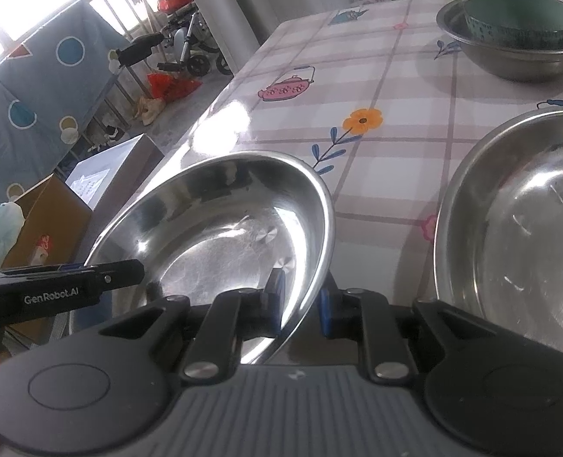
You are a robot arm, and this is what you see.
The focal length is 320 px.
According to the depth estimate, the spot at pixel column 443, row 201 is fifteen centimetres from the camera.
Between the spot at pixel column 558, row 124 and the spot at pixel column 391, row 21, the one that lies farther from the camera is the spot at pixel column 391, row 21.
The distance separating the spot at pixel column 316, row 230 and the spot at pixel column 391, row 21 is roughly thirty-eight centimetres.
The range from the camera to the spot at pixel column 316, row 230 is sixteen centimetres.
